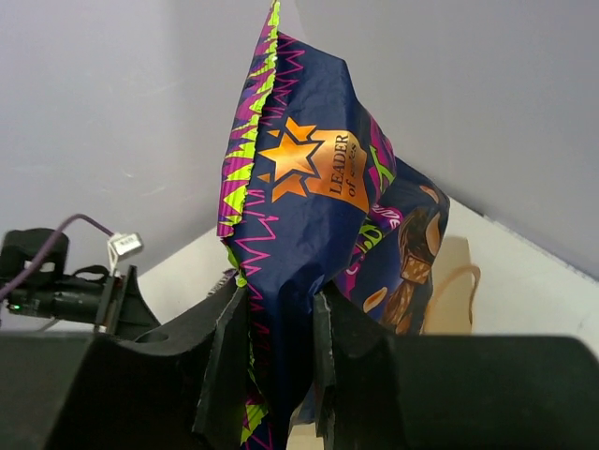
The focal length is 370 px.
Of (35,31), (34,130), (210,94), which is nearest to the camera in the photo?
(35,31)

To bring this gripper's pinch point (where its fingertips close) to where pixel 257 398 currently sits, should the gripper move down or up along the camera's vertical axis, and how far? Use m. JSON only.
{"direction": "down", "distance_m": 0.035}

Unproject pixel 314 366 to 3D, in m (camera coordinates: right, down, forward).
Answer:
(0.004, 0.038, 0.103)

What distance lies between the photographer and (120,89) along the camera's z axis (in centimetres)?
70.4

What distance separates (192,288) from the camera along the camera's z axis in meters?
0.796

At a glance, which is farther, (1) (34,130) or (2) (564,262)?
(1) (34,130)

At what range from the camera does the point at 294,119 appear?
128 mm

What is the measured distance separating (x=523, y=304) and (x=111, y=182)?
80.6 cm

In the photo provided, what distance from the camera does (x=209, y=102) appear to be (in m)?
0.796

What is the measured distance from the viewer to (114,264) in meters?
0.544

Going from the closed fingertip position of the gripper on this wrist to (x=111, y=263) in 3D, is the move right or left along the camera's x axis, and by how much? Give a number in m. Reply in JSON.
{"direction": "left", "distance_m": 0.276}

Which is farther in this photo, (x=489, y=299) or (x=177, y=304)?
(x=177, y=304)

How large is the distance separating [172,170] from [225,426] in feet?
2.695

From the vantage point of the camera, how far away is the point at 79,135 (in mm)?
710

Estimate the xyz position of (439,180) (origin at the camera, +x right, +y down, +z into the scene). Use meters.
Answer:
(0.281, -0.101, 0.735)

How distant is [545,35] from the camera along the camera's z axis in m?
0.386

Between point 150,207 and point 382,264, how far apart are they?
0.806 m

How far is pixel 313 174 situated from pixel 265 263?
33 mm

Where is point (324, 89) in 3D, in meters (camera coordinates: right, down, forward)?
(0.009, -0.051, 0.133)

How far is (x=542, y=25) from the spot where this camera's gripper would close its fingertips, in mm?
421

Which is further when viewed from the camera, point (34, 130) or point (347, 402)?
point (34, 130)

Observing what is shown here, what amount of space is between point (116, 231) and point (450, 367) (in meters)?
0.926

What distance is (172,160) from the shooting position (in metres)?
0.825

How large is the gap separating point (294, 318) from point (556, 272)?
0.589 m

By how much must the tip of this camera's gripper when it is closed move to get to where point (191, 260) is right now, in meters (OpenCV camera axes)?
(-0.249, 0.053, 0.713)

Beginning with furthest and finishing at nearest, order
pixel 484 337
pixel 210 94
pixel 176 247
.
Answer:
pixel 176 247
pixel 210 94
pixel 484 337

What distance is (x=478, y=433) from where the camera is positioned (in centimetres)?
2.9
